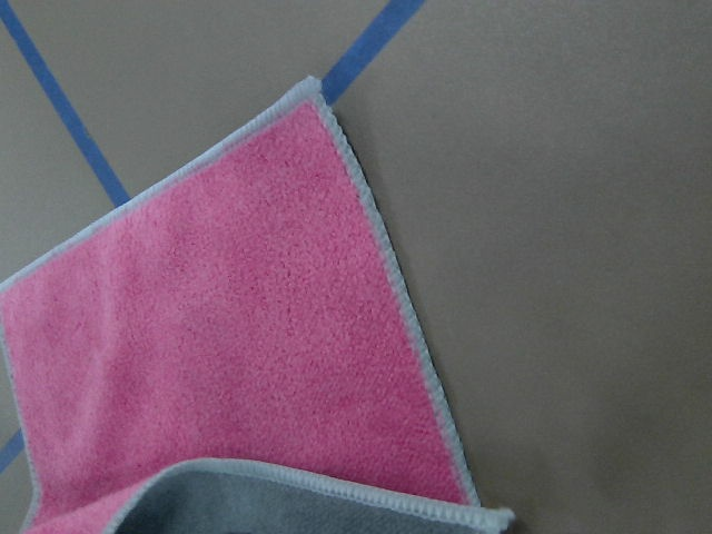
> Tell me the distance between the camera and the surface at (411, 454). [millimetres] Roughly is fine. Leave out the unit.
178
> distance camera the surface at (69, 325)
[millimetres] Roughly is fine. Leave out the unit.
264
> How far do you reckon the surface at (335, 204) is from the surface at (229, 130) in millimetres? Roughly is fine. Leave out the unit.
61
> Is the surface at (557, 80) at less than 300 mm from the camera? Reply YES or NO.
YES.
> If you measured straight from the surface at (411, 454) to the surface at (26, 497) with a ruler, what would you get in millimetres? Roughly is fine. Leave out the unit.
243
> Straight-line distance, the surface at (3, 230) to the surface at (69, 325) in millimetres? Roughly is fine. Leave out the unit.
76
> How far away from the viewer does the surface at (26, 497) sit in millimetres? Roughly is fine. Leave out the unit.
289
